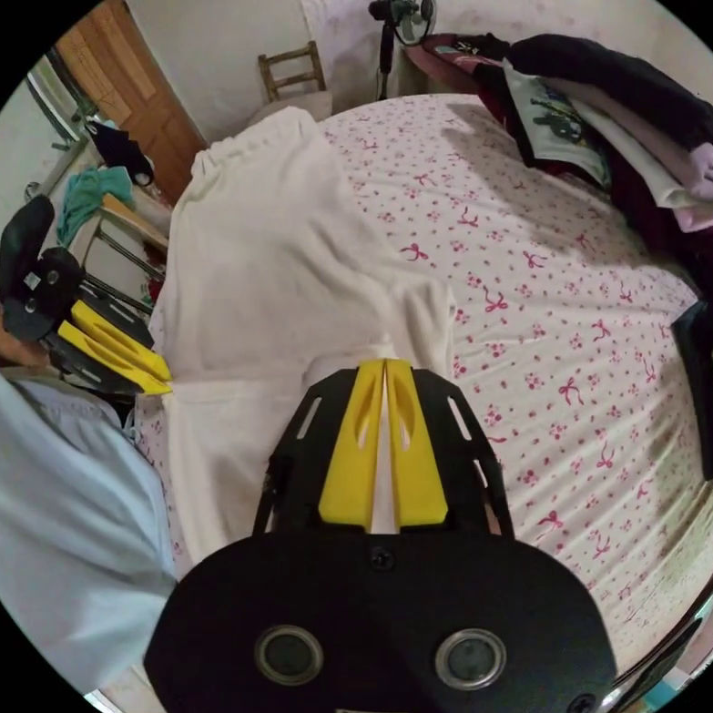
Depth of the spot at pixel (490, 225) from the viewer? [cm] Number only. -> 23.8
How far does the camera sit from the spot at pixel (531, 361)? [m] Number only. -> 0.195
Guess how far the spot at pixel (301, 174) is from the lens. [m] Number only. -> 0.274
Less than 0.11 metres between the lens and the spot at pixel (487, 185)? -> No.
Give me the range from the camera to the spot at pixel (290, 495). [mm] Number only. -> 63
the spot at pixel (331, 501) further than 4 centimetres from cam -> Yes.
